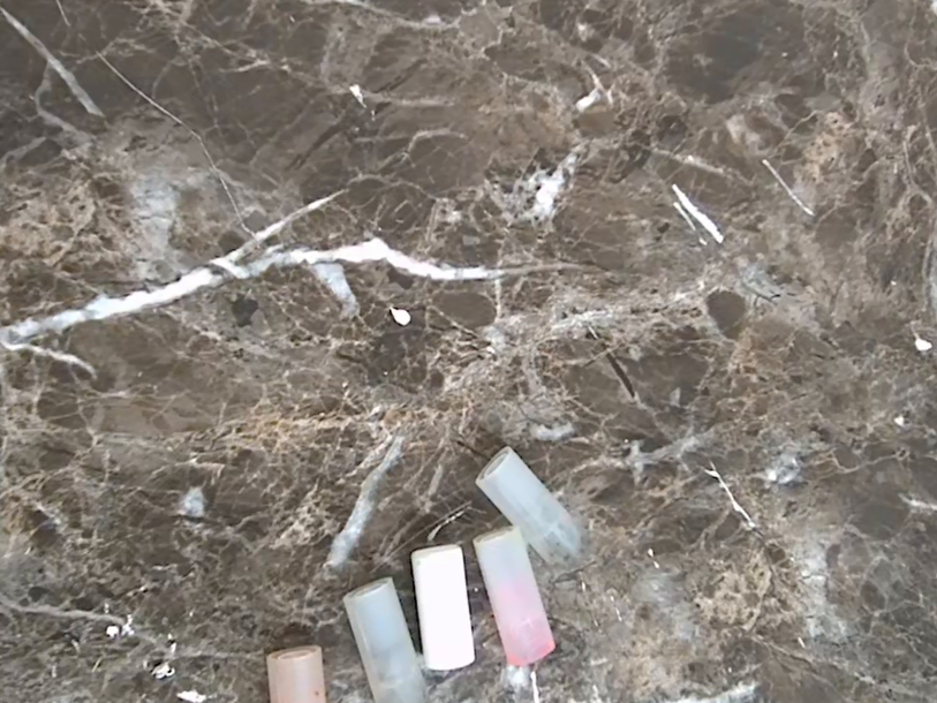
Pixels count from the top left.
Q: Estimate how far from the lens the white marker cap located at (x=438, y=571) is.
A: About 22.8 cm from the camera.
